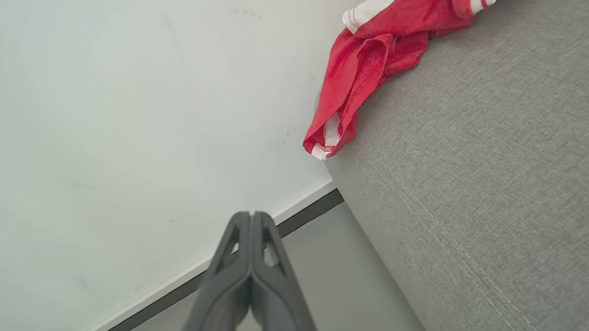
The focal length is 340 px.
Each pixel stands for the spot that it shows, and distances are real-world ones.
The direct distance between the spot at (40, 86) and the spot at (579, 191) works out to 65.5 cm.
Between the spot at (579, 191) and the spot at (68, 28), the one closer to the camera is the spot at (579, 191).
Between the spot at (325, 279) and the spot at (14, 68), the one that lies farther from the camera is the spot at (325, 279).
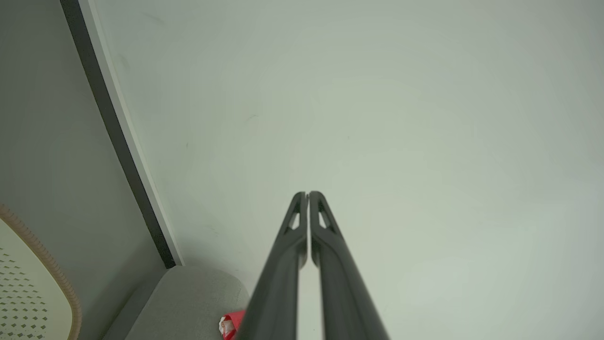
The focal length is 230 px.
The direct distance between the spot at (205, 165) and the spot at (130, 62) works out to 28.5 cm.
Between the spot at (537, 156) and the spot at (520, 315), the one closer to the camera is the spot at (537, 156).
Between the spot at (205, 165) and the spot at (130, 62), the one that lies farther from the camera is the spot at (205, 165).
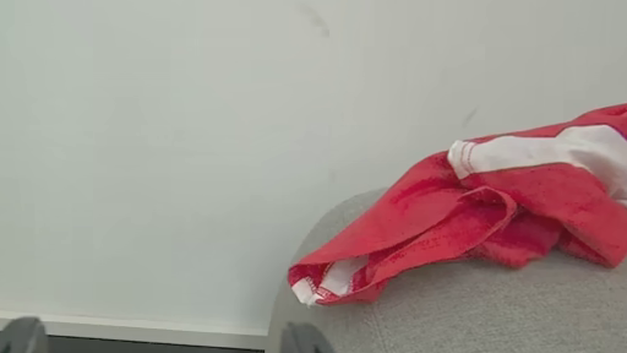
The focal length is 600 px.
The direct distance between the spot at (583, 96) and the spot at (468, 325) works out to 39.5 cm.
Between the spot at (468, 325) and the spot at (208, 179), the one closer to the camera is the spot at (468, 325).
Between the spot at (366, 173) and the spot at (592, 259), the one that lies farther from the camera is the spot at (366, 173).
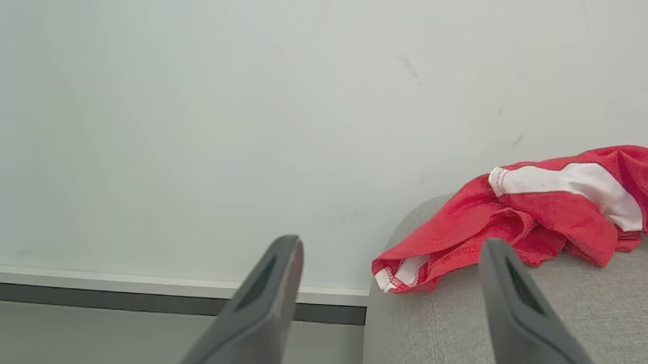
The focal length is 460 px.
The direct distance between the spot at (335, 193) and the spot at (456, 32) works out to 26.6 cm.
Between the spot at (37, 336) and the spot at (337, 158), the one closer to the camera is the spot at (337, 158).
Between the spot at (25, 64) and the spot at (456, 32), the one that lies farther from the camera is the spot at (25, 64).
